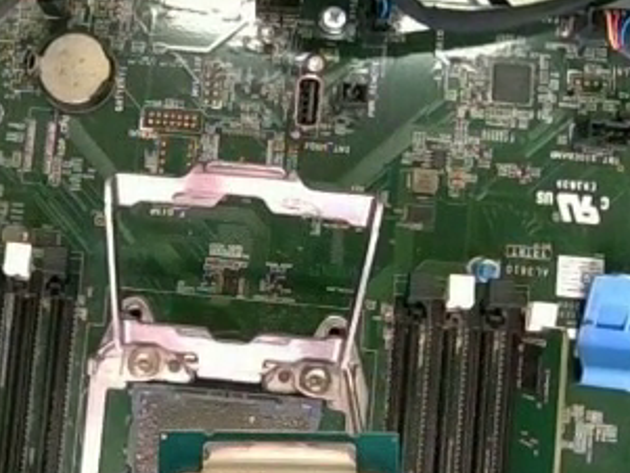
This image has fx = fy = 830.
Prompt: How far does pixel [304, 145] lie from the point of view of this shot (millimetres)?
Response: 233 millimetres

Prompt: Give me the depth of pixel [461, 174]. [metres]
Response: 0.24 metres

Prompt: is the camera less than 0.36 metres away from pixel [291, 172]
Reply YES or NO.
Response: YES

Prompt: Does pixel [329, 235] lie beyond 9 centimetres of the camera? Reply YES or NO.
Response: YES

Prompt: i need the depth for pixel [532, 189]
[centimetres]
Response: 24 centimetres

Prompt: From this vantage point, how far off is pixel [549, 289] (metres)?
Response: 0.24 metres

